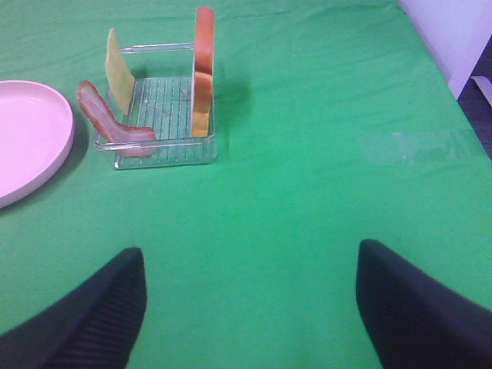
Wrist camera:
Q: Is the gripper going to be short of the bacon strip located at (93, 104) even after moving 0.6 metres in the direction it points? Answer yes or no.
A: no
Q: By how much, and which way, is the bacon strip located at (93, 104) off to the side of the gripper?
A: left: 16.1 centimetres
